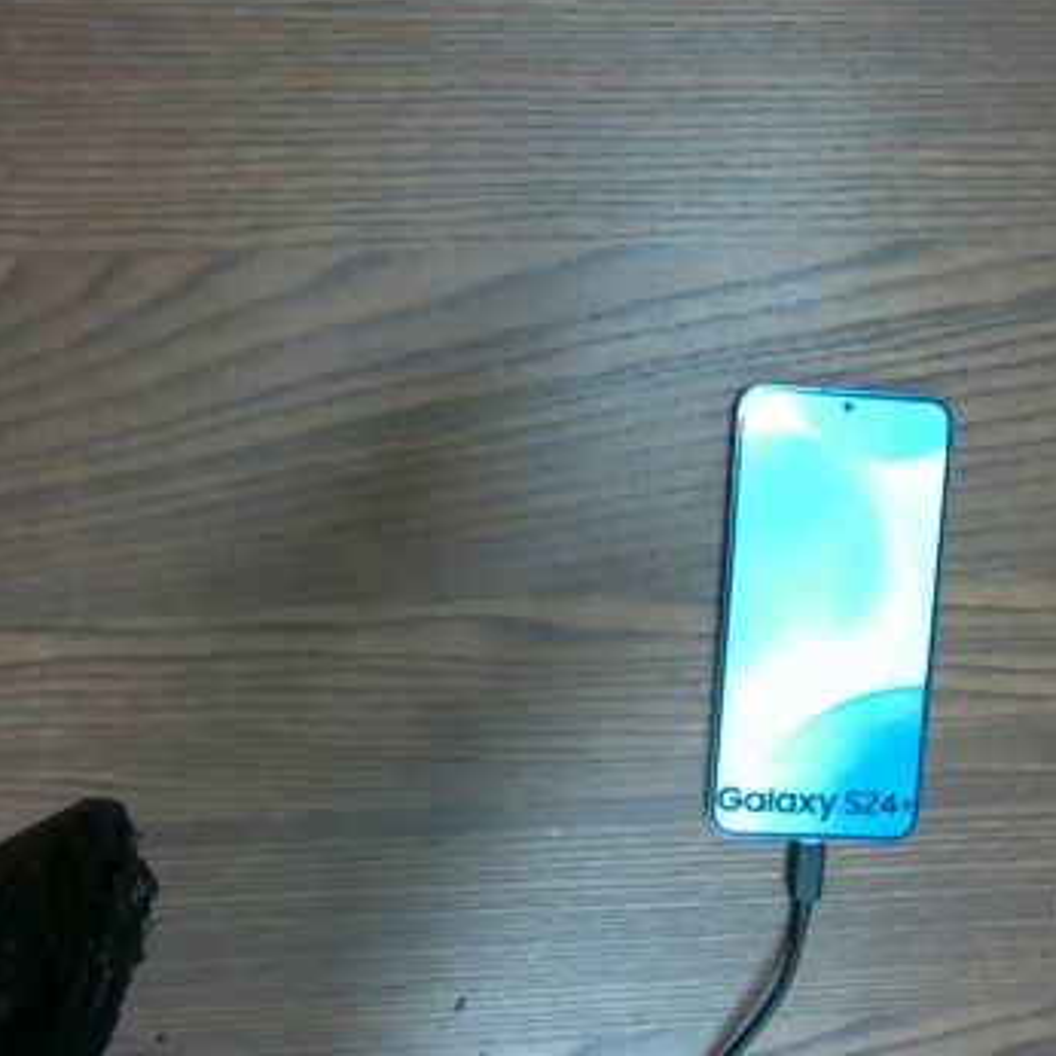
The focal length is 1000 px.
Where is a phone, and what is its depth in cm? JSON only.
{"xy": [840, 480], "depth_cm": 34.0}
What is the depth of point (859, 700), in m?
0.35
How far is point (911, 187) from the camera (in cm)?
34.2
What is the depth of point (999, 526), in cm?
35.5
